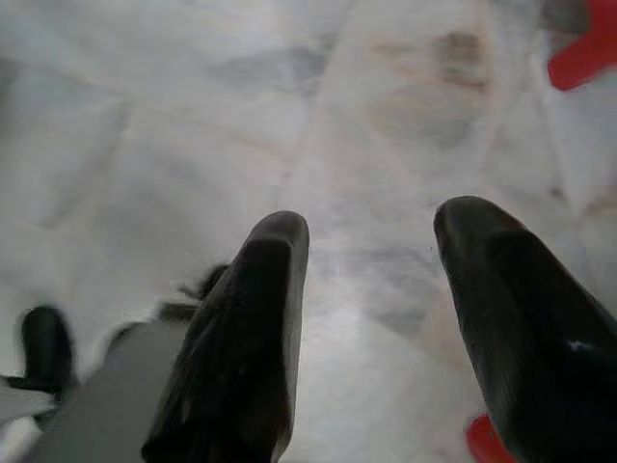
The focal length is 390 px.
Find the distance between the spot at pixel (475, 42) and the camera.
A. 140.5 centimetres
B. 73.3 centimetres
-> B. 73.3 centimetres
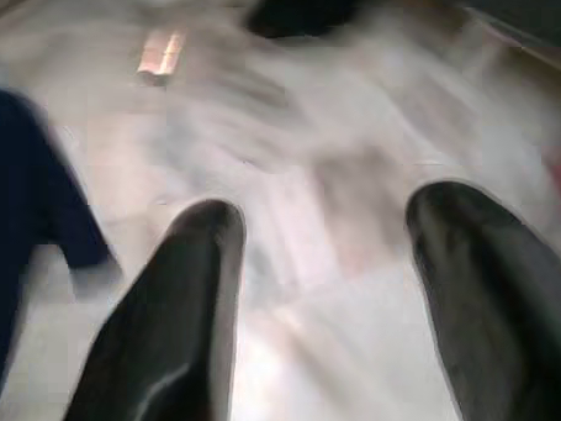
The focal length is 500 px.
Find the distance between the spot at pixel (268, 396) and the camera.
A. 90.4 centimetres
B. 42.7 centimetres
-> A. 90.4 centimetres
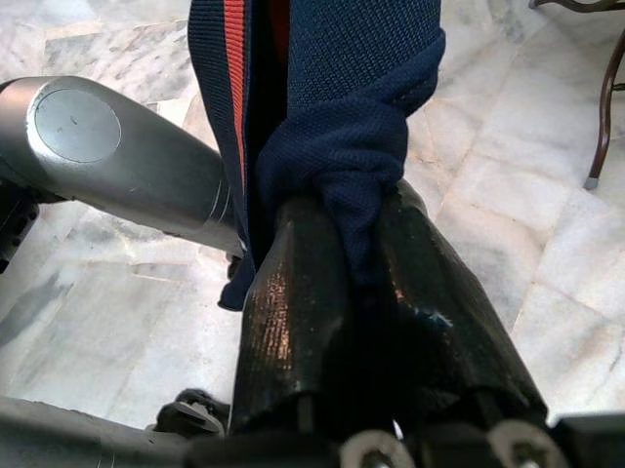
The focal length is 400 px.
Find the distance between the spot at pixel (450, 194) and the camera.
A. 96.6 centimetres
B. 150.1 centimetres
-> A. 96.6 centimetres
